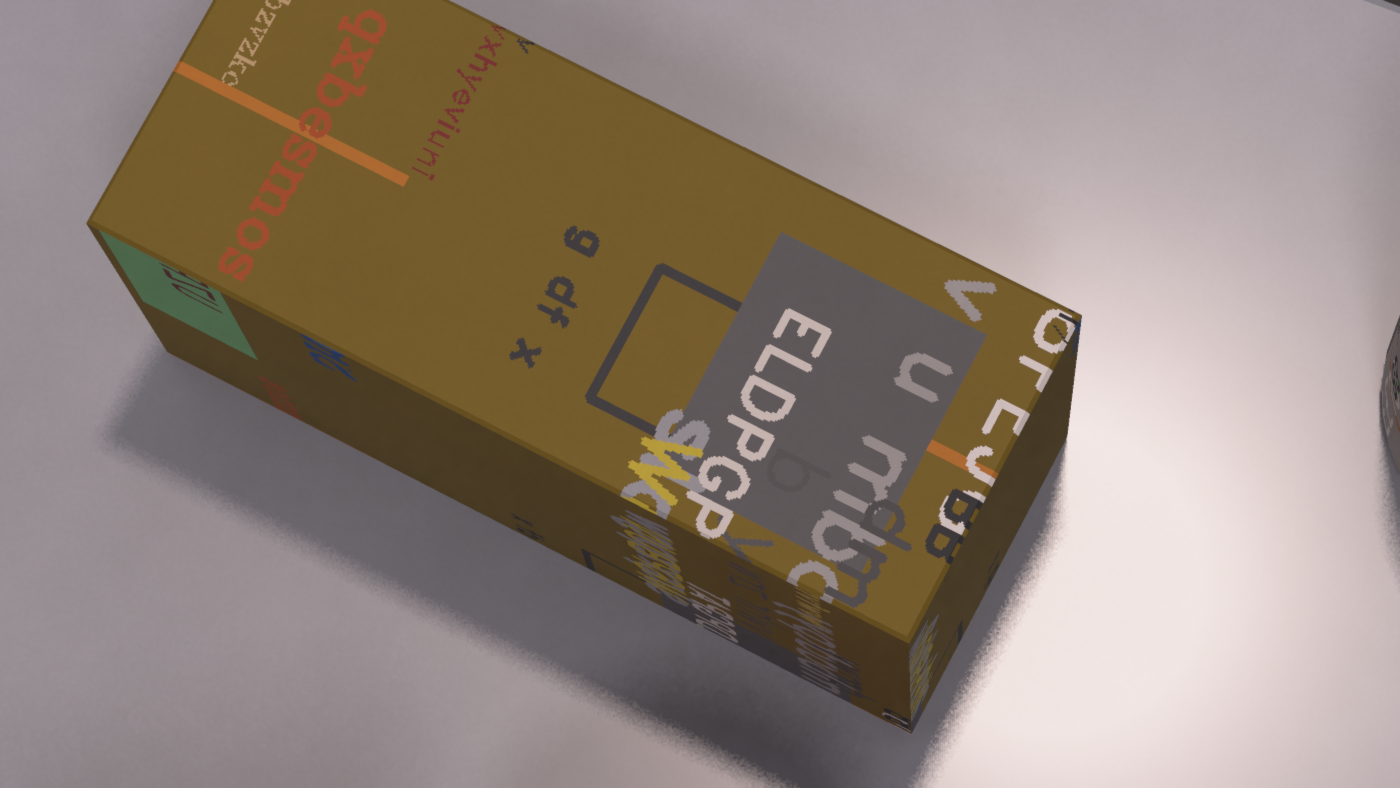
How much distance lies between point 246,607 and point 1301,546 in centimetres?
19.5

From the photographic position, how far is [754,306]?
2.751ft

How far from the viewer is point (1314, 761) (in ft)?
2.991

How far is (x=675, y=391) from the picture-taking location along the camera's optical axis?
2.742 ft

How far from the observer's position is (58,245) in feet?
3.099

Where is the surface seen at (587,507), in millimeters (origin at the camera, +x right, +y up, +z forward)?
(-19, -20, 861)

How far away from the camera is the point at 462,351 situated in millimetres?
839

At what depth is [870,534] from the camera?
829 mm

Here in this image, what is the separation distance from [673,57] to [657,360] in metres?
0.125

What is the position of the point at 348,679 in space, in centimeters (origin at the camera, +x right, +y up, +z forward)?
(-6.5, -5.3, 92.3)

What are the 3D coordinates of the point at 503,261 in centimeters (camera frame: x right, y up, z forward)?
(-3.3, 2.2, 84.2)

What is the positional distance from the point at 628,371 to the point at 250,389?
0.117 m

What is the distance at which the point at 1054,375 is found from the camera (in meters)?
0.841

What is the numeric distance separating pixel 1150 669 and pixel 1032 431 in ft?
0.269

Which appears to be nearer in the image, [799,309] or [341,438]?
[799,309]

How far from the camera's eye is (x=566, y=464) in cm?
83.4

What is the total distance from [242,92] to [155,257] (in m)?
0.032

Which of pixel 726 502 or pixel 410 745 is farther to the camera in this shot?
pixel 410 745

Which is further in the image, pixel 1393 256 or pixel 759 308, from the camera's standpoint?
pixel 1393 256

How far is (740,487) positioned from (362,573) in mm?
120

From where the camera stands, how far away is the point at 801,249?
2.757 ft
